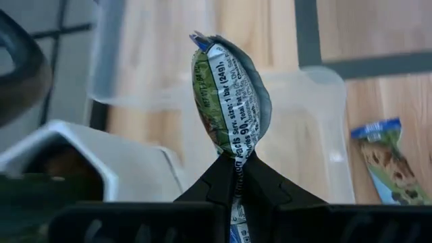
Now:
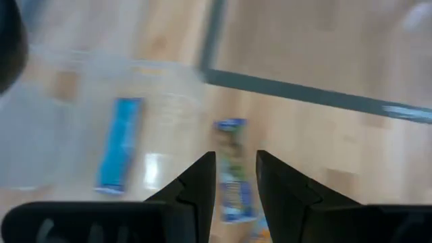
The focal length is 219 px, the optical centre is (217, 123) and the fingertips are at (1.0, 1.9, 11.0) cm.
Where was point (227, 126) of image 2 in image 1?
[375, 135]
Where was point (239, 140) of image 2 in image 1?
[399, 151]
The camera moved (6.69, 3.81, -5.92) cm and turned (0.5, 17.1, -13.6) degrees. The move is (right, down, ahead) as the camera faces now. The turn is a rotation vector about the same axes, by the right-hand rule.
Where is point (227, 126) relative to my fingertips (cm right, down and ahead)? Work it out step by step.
Match in image 1: (375, 135)
Lens distortion: small
Without the rotation = (375, 135) rotated by (-0.5, -17.1, 13.6) degrees = (286, 160)
Disparity in x = 286 - 227 = 59 px
Pixels from centre = 286 - 217 = 69 px
Depth = (focal length · move right - pixels from centre · move ahead) / disparity = (219 · 6.69 - 69 · (-5.92)) / 59 = (1465.11 - (-408.48)) / 59 = 1873.59 / 59 = 31.8 cm
Right of the camera = (x - centre x) · depth / focal length = (227 - 217) · 31.8 / 219 = 1.5 cm
Down from the camera = (y - centre y) · depth / focal length = (126 - 123) · 31.8 / 219 = 0.4 cm
From the fingertips = (right, down, depth) - fingertips = (1.5, 0.4, 31.8) - (1.0, 1.9, 11.0) = (0.5, -1.5, 20.8) cm
Between the fingers? no
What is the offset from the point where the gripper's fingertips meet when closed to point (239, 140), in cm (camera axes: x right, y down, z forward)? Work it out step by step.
Match in image 1: (399, 151)
Lens distortion: small
Without the rotation = (399, 151) rotated by (-0.5, -17.1, 13.6) degrees = (300, 177)
Disparity in x = 300 - 239 = 61 px
Pixels from centre = 300 - 217 = 83 px
Depth = (focal length · move right - pixels from centre · move ahead) / disparity = (219 · 6.69 - 83 · (-5.92)) / 61 = (1465.11 - (-491.36)) / 61 = 1956.47 / 61 = 32.1 cm
Right of the camera = (x - centre x) · depth / focal length = (239 - 217) · 32.1 / 219 = 3.2 cm
Down from the camera = (y - centre y) · depth / focal length = (140 - 123) · 32.1 / 219 = 2.5 cm
From the fingertips = (right, down, depth) - fingertips = (3.2, 2.5, 32.1) - (1.0, 1.9, 11.0) = (2.2, 0.6, 21.1) cm
Between the fingers? no
